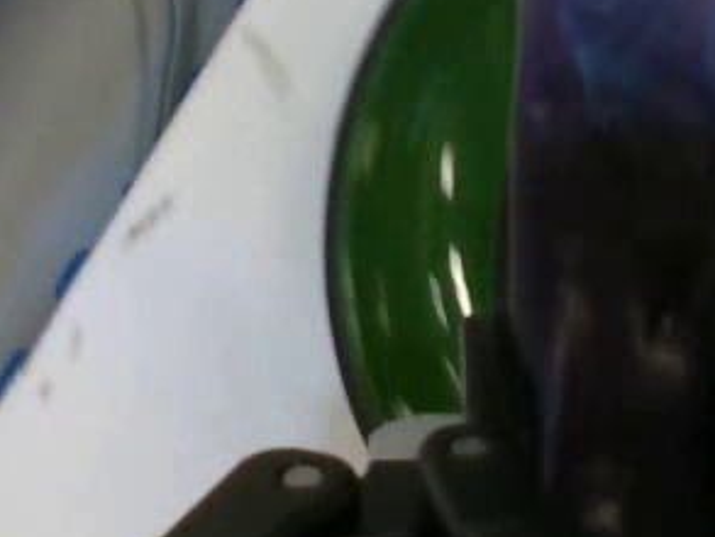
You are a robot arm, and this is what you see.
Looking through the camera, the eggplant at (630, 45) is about 0.154 m away.
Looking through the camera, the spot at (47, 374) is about 0.418 m away.
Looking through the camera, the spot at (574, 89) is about 0.157 m away.
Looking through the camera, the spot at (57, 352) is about 0.417 m away.
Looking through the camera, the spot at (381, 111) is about 0.358 m away.
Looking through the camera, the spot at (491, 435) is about 0.143 m away.
